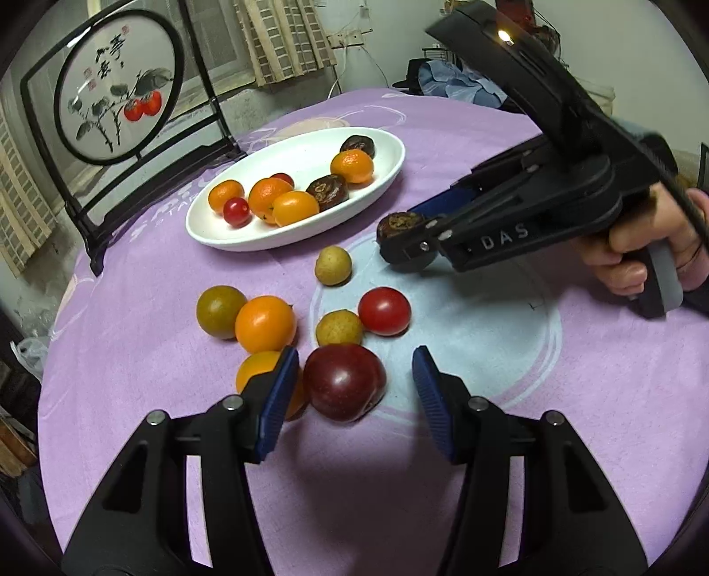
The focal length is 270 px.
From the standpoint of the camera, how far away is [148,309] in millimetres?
214

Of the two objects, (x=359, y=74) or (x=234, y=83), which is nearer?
(x=234, y=83)

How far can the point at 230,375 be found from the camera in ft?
0.513

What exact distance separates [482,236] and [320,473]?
0.131 meters

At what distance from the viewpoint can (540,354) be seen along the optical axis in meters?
0.124

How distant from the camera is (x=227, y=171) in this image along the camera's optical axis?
12.89 inches

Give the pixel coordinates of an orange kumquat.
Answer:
(255, 372)

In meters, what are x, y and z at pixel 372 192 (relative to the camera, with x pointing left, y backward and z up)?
(-0.014, -0.203, 0.069)

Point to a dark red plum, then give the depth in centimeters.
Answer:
(344,382), 10.9 centimeters

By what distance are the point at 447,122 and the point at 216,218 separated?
366 millimetres

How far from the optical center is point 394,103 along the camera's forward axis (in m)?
0.474

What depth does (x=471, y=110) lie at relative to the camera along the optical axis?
0.406m

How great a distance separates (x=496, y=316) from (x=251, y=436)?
0.144 metres

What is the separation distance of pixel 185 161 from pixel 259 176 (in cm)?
20.9

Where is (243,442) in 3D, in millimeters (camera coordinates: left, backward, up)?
(31, -62, -45)

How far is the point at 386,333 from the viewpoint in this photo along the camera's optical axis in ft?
0.482

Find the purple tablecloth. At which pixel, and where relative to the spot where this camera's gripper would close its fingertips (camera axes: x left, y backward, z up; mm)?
(146, 310), offset (209, -83, 6)

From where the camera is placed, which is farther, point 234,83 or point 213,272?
point 234,83

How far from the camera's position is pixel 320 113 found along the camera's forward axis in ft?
1.644

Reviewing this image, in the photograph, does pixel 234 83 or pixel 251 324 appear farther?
pixel 234 83
